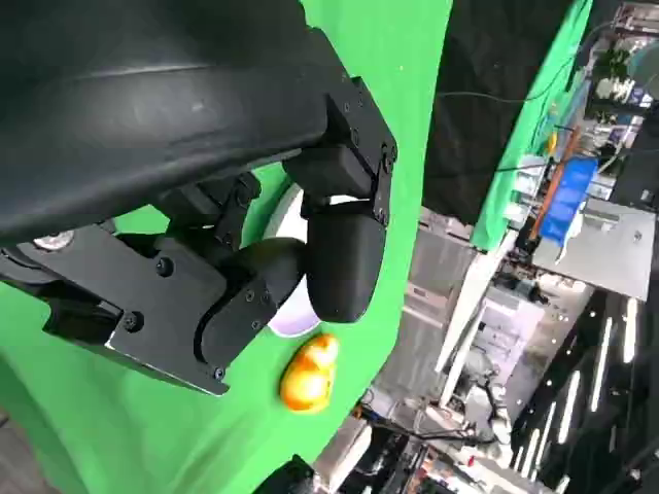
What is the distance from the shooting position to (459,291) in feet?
4.56

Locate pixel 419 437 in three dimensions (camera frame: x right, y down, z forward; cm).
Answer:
(54.6, 123.1, 261.1)

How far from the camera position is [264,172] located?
0.32m

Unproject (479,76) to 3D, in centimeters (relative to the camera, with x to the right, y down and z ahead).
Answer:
(33.0, -39.6, 92.4)

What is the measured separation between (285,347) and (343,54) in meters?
0.32

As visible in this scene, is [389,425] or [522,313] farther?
[522,313]

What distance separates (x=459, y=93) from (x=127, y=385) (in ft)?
3.09

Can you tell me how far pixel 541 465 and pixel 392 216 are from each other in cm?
470.5

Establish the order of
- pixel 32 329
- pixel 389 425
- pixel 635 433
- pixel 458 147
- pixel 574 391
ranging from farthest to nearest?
pixel 574 391 → pixel 635 433 → pixel 389 425 → pixel 458 147 → pixel 32 329

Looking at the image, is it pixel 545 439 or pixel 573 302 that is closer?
pixel 545 439

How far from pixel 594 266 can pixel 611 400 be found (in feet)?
10.86

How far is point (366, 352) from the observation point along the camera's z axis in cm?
76.6

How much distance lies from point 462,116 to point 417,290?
0.74 m

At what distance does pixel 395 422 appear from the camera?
2.67 meters

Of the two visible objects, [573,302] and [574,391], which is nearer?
[574,391]

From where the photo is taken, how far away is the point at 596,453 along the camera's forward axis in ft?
11.98

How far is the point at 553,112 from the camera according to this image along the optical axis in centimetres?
113.5

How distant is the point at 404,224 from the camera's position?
0.67 metres

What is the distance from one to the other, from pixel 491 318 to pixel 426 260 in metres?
4.46

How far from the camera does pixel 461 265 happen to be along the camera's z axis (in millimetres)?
1358

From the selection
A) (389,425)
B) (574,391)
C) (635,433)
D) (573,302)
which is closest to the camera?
(389,425)

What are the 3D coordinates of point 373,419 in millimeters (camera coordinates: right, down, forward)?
(241, 1082, 2551)

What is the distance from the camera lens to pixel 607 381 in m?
4.00
